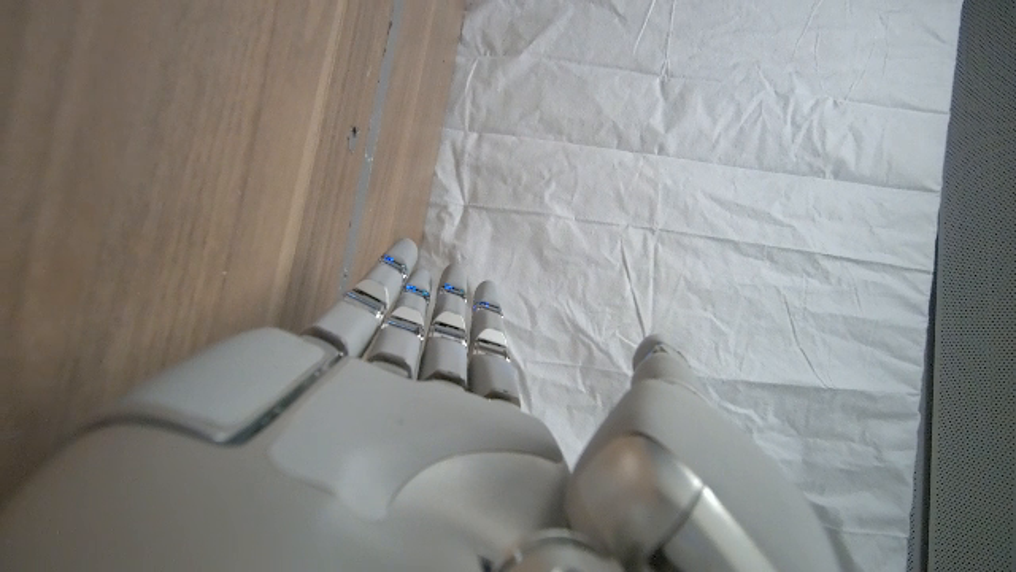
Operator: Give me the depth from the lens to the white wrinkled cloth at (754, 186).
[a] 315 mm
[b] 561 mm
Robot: [b]
